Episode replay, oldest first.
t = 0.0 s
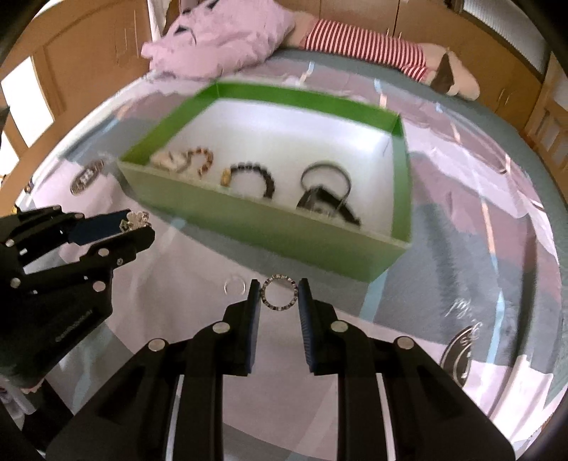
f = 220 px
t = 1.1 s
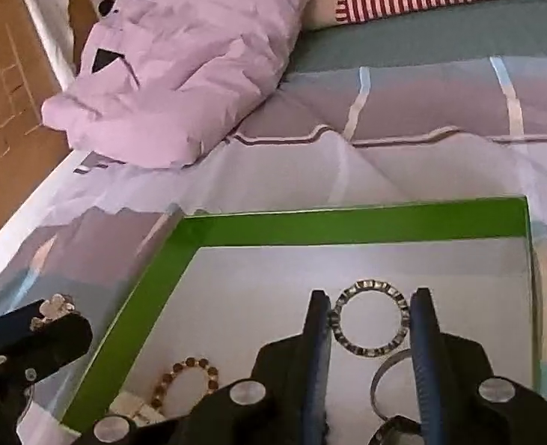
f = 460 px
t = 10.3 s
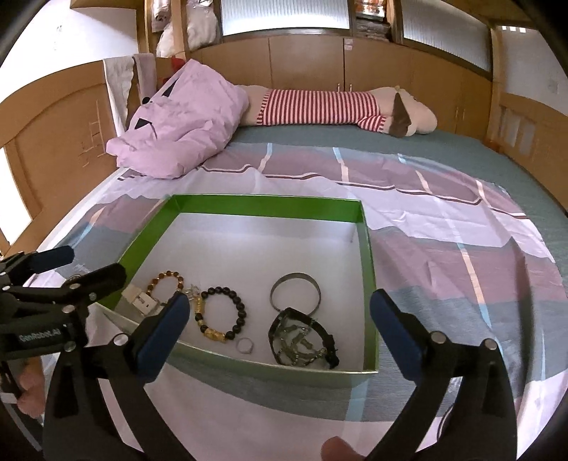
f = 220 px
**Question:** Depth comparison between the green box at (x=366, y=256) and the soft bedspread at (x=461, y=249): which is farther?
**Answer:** the soft bedspread

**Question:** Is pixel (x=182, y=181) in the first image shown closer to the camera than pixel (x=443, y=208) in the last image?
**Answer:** yes

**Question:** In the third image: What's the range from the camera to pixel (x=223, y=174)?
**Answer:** around 50.6 cm

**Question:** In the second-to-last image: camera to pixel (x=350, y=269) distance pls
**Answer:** around 34.9 cm

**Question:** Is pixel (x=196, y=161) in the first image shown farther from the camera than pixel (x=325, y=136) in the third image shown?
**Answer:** no

